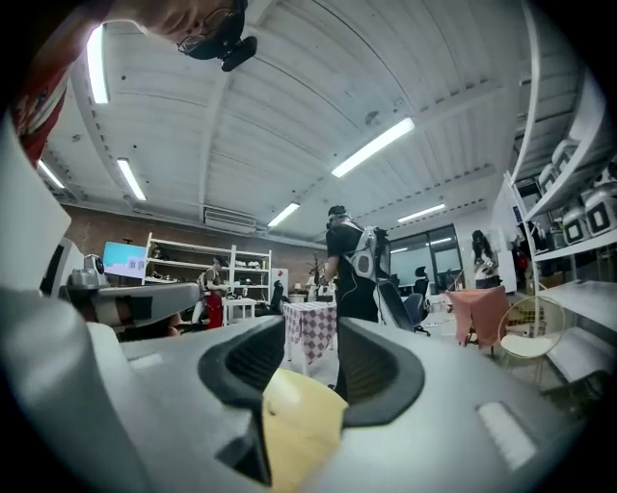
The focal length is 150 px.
In camera coordinates, point (280, 123) has a depth of 1.4 m.
In camera coordinates, point (247, 204) has a depth of 3.1 m.
In camera coordinates, point (293, 279) has a depth of 4.7 m.
In camera coordinates, point (379, 165) has a depth of 2.1 m.
In camera coordinates, point (278, 285) has a depth of 3.2 m.
In camera coordinates, point (228, 231) has a depth of 3.7 m.
From where the picture was taken, point (297, 142) is about 1.7 m away.
The 3D distance between point (293, 279) and point (247, 204) comes to 2.7 m.
